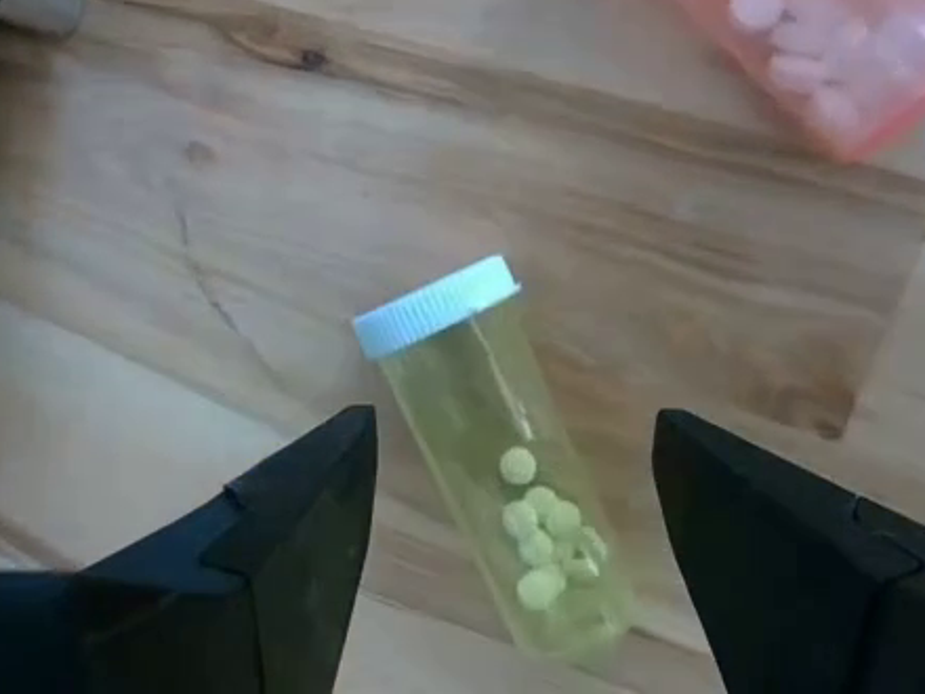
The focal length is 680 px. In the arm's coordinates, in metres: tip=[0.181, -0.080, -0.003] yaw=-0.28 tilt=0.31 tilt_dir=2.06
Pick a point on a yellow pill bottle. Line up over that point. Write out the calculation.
Yellow pill bottle: at (444, 337)
Spot straight below the gripper: (535, 422)
Gap right in the image ≈ -0.016 m
Gap up in the image ≈ 0.015 m
Image right, in the arm's axes = (cos(yaw), sin(yaw)) = (cos(-0.28), sin(-0.28)) = (0.961, -0.276)
Image up, in the arm's axes = (-sin(yaw), cos(yaw)) = (0.276, 0.961)
Move = gap right · image right + gap up · image up = -0.016 · (0.961, -0.276) + 0.015 · (0.276, 0.961) = (-0.011, 0.019) m
Target = tip + move = (0.181, -0.080) + (-0.011, 0.019) = (0.170, -0.061) m
Length of the move = √((-0.011)² + 0.019²) = 0.022 m
Lined up already (within 0.02 m)? 0.022 ≥ 0.02, so no
